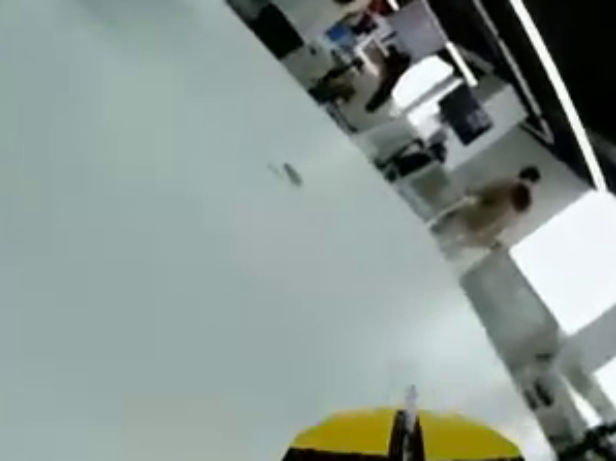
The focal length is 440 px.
Question: Quick one: depth of pixel (288, 83)?
Answer: approx. 94 centimetres

Question: Compute the depth of pixel (610, 220) in camera coordinates.
Answer: approx. 456 centimetres

Question: Please report the distance between the lens and pixel (546, 162).
Answer: approx. 565 centimetres

Question: Give the depth of pixel (544, 25) relative to the camera.
Answer: approx. 348 centimetres

Question: Give me the range from the camera to pixel (389, 244).
Answer: approx. 77 centimetres

Question: How far does pixel (610, 220) sit from pixel (389, 244)?
Answer: approx. 525 centimetres

Question: Estimate depth: pixel (468, 123).
Answer: approx. 362 centimetres

